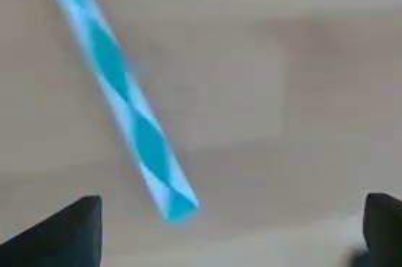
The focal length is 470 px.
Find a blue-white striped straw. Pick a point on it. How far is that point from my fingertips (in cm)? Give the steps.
Where the fingertips would meet: pixel (231, 211), depth: about 11.0 cm
Blue-white striped straw: pixel (102, 53), depth: about 15.6 cm
Forward = object depth - fingertip depth = 15.6 - 11.0 = 4.6 cm
Right of the fingertips: about -3.9 cm
Down from the fingertips: about -4.5 cm
Total distance = sqrt(forward^2 + right^2 + down^2) = sqrt(4.6^2 + (-3.9)^2 + (-4.5)^2) = 7.5 cm
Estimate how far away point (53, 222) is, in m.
0.088
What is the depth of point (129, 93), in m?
0.163
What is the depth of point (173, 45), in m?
0.167
